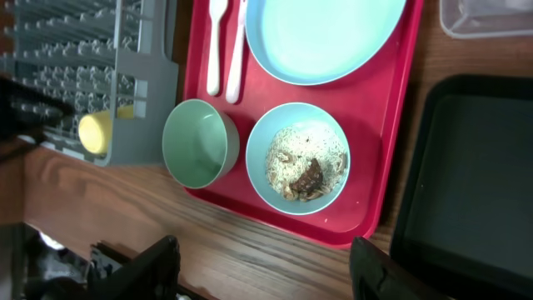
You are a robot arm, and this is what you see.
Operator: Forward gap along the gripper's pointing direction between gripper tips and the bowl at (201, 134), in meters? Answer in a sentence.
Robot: Along where the gripper points, the separation between its tips and the bowl at (201, 134) is 0.306 m.
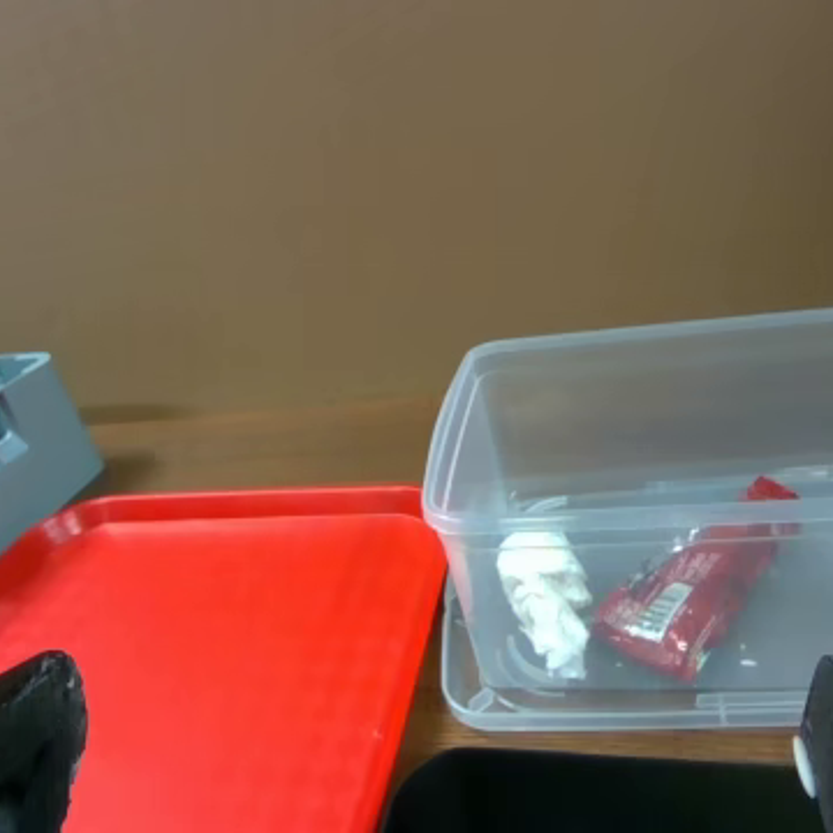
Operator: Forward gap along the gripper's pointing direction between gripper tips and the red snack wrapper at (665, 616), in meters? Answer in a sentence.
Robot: Along where the gripper points, the separation between its tips and the red snack wrapper at (665, 616) is 0.158 m.
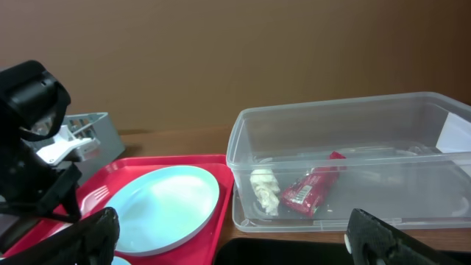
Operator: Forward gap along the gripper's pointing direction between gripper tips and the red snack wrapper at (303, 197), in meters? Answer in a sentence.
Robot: Along where the gripper points, the separation between its tips and the red snack wrapper at (303, 197) is 0.158 m.
